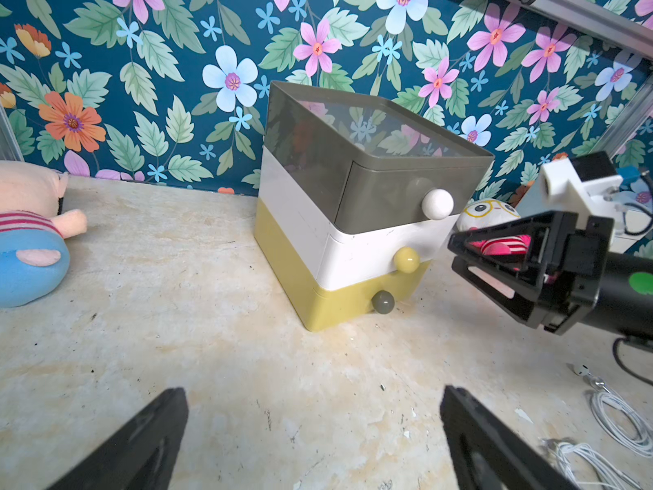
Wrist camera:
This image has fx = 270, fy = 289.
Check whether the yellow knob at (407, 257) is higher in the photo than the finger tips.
Yes.
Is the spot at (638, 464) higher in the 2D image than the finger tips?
No.
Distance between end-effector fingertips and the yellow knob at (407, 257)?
The fingertips are 23.4 centimetres from the yellow knob at (407, 257).
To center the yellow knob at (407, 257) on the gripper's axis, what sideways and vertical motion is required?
The in-plane displacement from the gripper axis to the yellow knob at (407, 257) amounts to 9.8 centimetres right and 6.0 centimetres down.
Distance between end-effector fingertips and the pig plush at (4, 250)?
The fingertips are 33.1 centimetres from the pig plush at (4, 250).
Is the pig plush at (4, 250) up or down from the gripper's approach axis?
To aim directly at the pig plush at (4, 250), the end effector must shift, in its own frame, down.
